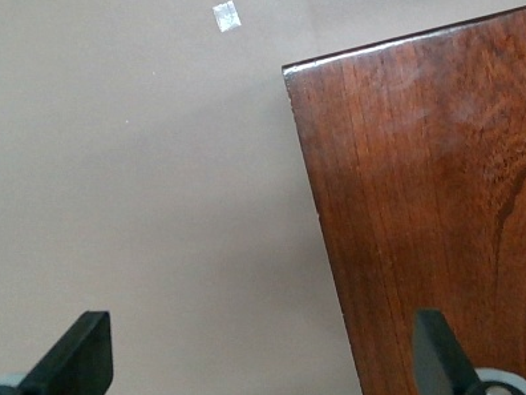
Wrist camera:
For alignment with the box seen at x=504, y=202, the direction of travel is right.
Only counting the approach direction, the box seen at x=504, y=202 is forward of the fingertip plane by 21cm.
